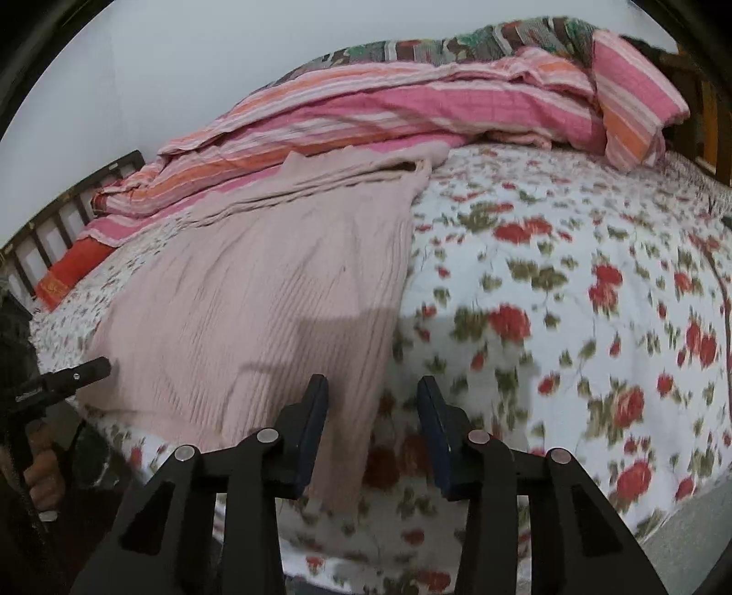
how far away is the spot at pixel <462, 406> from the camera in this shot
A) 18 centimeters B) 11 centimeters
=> B
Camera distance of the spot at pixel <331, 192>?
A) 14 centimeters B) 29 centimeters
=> B
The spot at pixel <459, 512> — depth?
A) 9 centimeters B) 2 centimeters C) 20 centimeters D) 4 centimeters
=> A
